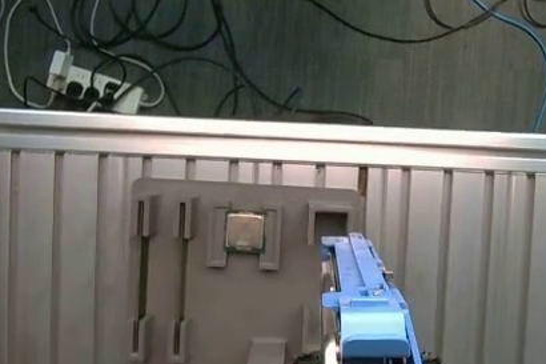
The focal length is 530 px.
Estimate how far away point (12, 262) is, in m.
0.480
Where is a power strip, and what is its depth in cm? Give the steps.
Location: (88, 94)
Edge pixels: (49, 70), (137, 110)
Size in pixels = √((137 - 49)² + (110 - 70)²) = 97 px
Real size ≈ 22.6 cm
Distance from the camera = focal length · real size / size in pixels = 530 · 22.6 / 97 = 123.5 cm
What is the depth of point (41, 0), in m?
1.292
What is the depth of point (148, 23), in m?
1.300
